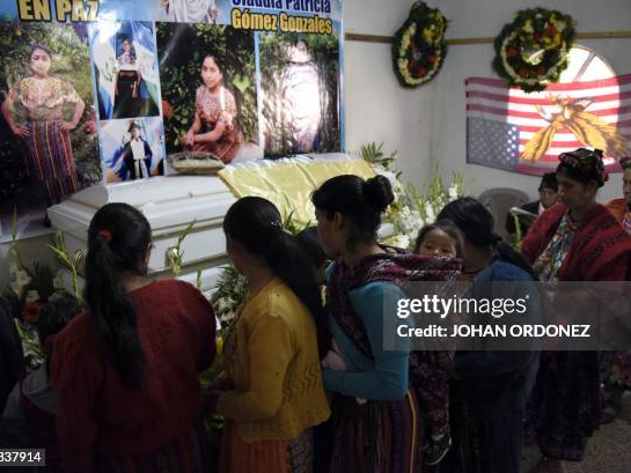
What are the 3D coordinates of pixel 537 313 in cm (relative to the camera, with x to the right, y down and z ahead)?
(66, 23, 161)

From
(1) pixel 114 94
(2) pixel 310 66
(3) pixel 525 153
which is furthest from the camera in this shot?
(3) pixel 525 153

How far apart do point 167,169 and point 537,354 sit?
2.19m

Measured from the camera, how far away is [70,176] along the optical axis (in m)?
2.69

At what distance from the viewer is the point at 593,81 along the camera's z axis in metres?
4.21

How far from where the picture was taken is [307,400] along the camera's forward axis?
1.30 meters

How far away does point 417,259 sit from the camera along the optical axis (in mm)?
1337

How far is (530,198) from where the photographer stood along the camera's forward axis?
186 inches

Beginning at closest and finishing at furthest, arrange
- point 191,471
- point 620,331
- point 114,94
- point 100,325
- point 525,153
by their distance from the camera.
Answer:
1. point 100,325
2. point 191,471
3. point 620,331
4. point 114,94
5. point 525,153

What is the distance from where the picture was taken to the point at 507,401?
5.45 ft

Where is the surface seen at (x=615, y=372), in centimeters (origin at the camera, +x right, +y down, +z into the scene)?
(143, 65, 260)

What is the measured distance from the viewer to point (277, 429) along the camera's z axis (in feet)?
4.14

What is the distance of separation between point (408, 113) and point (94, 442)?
4.15 meters

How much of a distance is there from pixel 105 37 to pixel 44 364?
1977 mm

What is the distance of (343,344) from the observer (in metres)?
1.34

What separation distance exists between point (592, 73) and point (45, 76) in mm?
3821

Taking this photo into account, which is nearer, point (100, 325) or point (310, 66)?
point (100, 325)

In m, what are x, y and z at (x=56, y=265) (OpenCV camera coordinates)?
(-1.28, 0.14, 2.70)

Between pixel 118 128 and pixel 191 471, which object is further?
pixel 118 128

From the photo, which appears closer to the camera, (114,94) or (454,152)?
(114,94)

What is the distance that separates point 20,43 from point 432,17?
3205mm

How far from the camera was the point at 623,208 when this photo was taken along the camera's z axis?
8.75 feet

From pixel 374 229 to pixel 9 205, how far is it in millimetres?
1981
